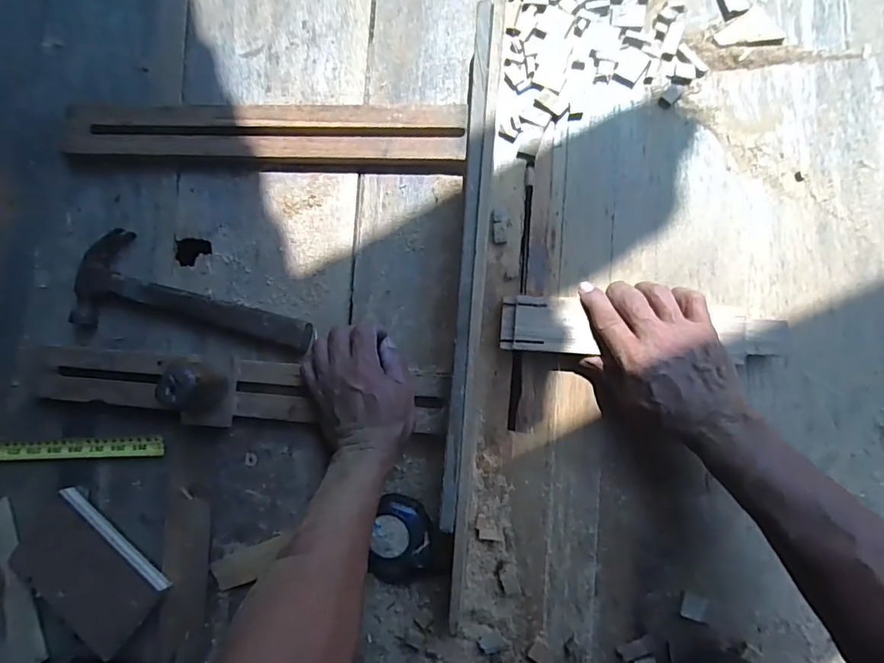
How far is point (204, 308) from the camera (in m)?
0.515
